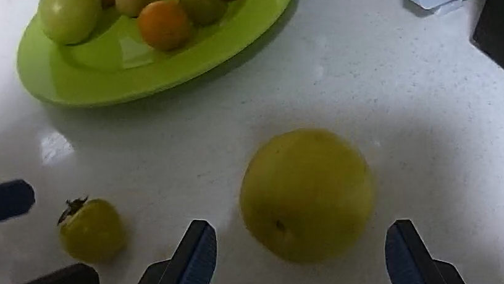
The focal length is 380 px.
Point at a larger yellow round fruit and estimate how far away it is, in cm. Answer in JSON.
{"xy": [307, 189], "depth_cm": 12.1}
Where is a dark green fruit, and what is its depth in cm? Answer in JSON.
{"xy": [201, 2], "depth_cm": 22.9}
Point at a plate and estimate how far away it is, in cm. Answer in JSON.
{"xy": [111, 69], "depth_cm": 22.3}
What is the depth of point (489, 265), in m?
0.140
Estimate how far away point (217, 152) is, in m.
0.186
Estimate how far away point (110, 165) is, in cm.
18.4
